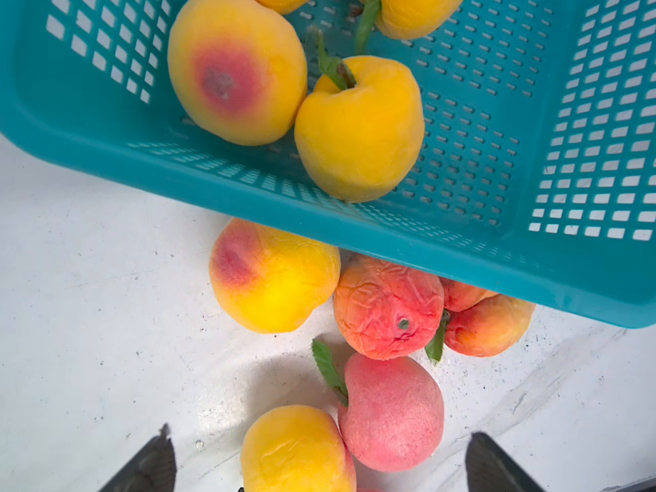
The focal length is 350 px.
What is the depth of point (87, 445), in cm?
24.4
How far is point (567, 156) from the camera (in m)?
0.250
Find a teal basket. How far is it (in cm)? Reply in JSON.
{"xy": [583, 73], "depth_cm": 25.3}
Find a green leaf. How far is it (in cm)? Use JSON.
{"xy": [321, 352], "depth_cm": 25.7}
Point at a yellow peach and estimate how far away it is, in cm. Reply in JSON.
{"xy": [273, 271], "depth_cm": 18.1}
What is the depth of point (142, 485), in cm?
7.9
